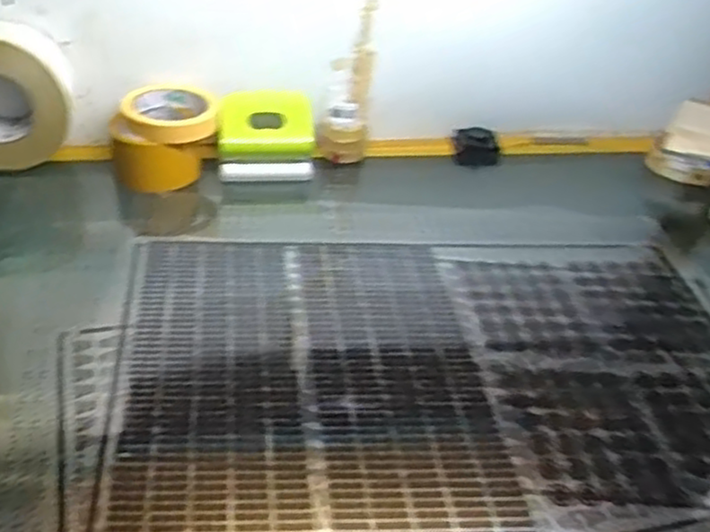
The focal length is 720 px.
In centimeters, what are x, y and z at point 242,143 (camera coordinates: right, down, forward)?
(-12.5, -13.4, 78.4)

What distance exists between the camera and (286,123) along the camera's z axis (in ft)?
2.591

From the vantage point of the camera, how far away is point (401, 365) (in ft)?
1.890

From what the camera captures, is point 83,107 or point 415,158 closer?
point 83,107

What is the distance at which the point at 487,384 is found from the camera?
0.577 metres

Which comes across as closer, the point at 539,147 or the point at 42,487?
the point at 42,487

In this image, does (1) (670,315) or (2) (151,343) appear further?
(1) (670,315)

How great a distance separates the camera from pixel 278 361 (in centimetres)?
56.0

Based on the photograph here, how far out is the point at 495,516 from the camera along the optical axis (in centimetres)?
47.4

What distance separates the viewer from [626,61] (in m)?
1.072

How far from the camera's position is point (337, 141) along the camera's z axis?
0.830 m

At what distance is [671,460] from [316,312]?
28.3 centimetres

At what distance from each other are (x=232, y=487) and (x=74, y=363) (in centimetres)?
16.5

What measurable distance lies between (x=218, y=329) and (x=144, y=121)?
0.271 m

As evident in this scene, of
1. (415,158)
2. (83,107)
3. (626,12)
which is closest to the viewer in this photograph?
(83,107)

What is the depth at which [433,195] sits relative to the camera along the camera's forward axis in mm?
889

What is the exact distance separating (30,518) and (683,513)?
0.421m

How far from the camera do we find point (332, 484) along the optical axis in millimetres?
474

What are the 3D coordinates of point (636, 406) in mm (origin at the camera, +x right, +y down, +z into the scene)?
(210, 107, 574)

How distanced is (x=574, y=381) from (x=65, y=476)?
38.9 centimetres

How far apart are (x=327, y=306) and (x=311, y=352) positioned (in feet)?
0.199

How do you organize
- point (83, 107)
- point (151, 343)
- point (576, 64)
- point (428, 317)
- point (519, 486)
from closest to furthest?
point (519, 486), point (151, 343), point (428, 317), point (83, 107), point (576, 64)

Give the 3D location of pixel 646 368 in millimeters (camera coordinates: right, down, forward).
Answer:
(233, 83, 616)
